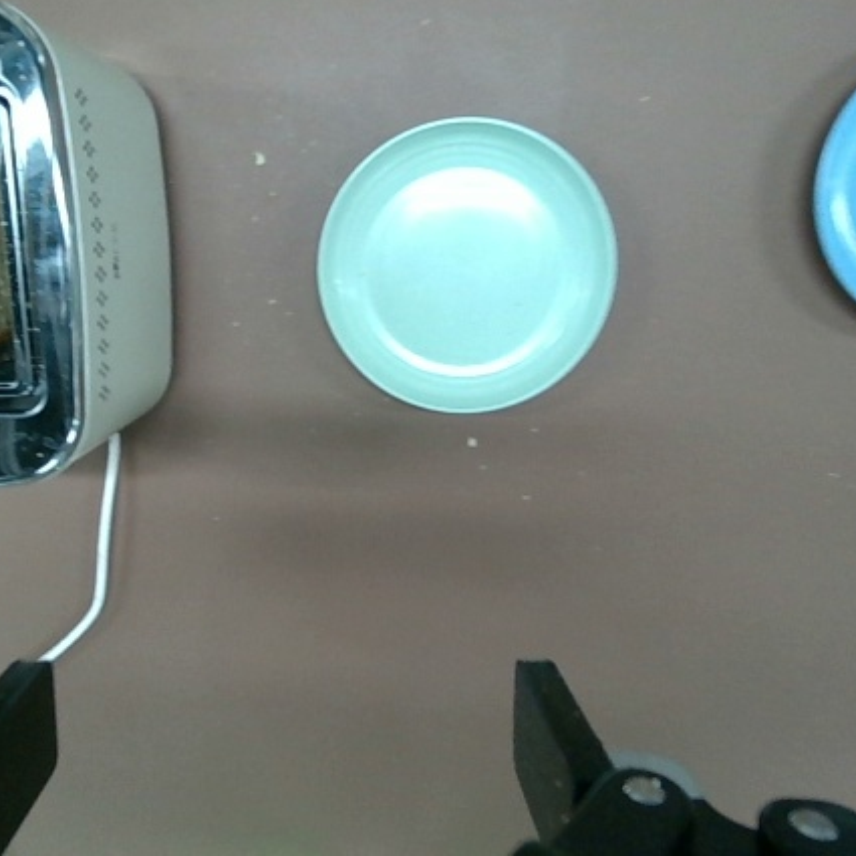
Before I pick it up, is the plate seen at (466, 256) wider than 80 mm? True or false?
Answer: True
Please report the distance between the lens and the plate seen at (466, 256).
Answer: 54.5 cm
